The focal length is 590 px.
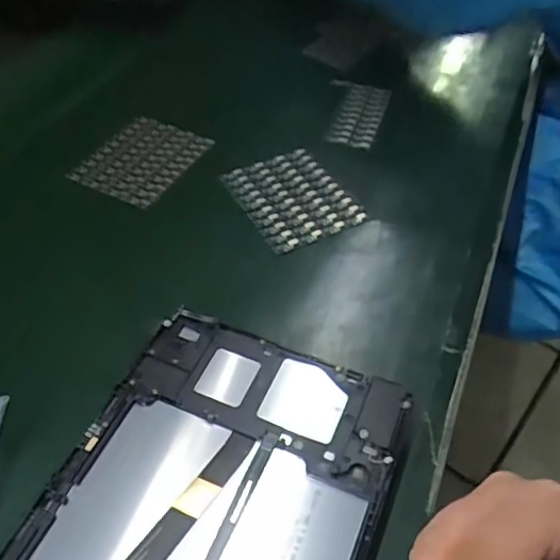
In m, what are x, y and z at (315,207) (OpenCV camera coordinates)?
(0.027, -0.056, 0.455)

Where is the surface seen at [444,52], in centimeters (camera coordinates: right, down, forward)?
(16.3, -22.5, 58.4)

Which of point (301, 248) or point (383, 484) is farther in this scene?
point (301, 248)

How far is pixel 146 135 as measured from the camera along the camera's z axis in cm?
50.8

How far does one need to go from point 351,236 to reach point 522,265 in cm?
32.0

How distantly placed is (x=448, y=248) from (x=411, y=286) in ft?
0.176

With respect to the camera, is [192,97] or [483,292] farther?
[192,97]

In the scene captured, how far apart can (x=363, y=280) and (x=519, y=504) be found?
0.708ft

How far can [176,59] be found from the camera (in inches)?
28.01

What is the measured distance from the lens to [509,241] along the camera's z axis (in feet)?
2.185

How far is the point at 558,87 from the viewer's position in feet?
1.924

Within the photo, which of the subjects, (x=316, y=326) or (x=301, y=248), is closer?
(x=316, y=326)

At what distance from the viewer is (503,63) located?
590 mm

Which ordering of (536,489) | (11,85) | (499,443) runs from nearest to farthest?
(536,489) < (11,85) < (499,443)

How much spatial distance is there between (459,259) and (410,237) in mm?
38

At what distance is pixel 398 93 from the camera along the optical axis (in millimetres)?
560

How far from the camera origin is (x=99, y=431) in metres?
0.303

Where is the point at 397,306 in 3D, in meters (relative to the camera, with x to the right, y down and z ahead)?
(0.077, 0.017, 0.388)

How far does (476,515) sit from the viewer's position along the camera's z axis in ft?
0.670

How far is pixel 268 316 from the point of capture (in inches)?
15.17

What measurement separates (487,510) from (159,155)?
1.242ft

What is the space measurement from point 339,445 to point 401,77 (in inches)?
15.15

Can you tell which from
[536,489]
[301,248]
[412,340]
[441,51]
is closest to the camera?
[536,489]
